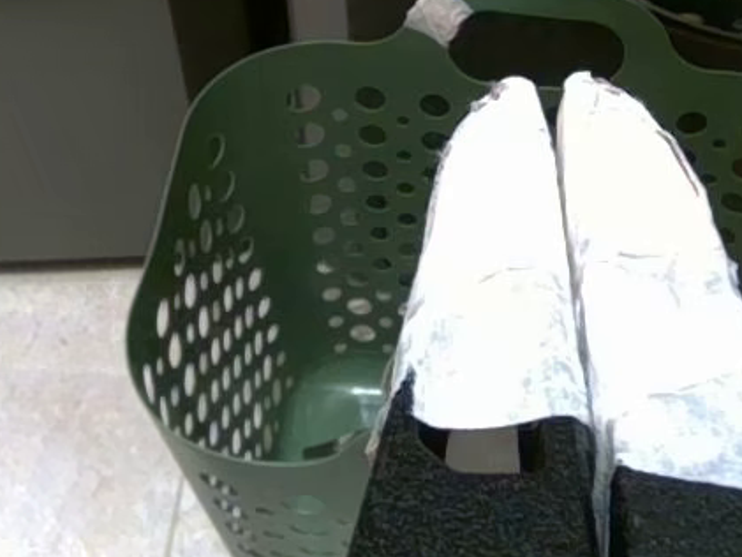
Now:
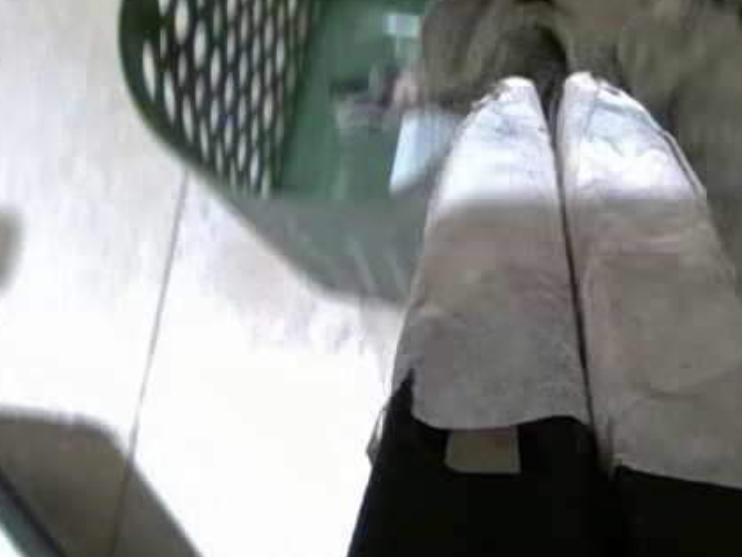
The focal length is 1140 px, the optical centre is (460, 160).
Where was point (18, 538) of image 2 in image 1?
out of view
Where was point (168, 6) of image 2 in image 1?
[164, 337]
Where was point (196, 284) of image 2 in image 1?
out of view
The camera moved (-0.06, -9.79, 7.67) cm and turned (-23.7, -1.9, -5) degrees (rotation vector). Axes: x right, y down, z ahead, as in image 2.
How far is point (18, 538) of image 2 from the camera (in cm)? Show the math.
In image 1: out of view, so can't triangulate
Estimated depth ≈ 45.9 cm
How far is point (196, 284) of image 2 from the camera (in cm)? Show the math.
In image 1: out of view, so can't triangulate
Estimated depth ≈ 72.9 cm
